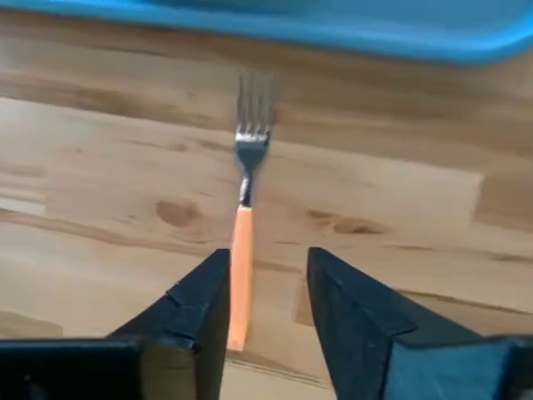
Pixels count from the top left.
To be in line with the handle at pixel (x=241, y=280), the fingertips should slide 0.8 cm to the left.
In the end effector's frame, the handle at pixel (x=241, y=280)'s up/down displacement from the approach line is 9.7 cm down.
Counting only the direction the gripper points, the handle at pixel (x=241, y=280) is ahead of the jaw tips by 14.0 cm.
